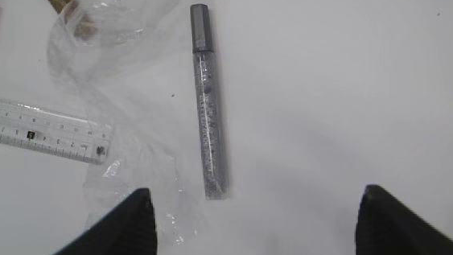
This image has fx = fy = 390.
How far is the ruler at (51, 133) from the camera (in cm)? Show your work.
Physical span ≈ 2.8 cm
Opposite edges: (47, 153), (56, 113)
Span in pixels = sqrt((56 - 47)^2 + (153 - 113)^2) = 41 px
Depth = focal length * physical span / span in pixels = 390 * 2.8 / 41 = 26.6 cm
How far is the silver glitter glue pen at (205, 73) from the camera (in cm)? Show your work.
Physical span ≈ 12.8 cm
Opposite edges: (199, 4), (217, 198)
Span in pixels = sqrt((217 - 199)^2 + (198 - 4)^2) = 195 px
Depth = focal length * physical span / span in pixels = 390 * 12.8 / 195 = 25.6 cm
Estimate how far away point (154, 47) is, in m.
0.276
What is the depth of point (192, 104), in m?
0.270
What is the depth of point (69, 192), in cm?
27.8
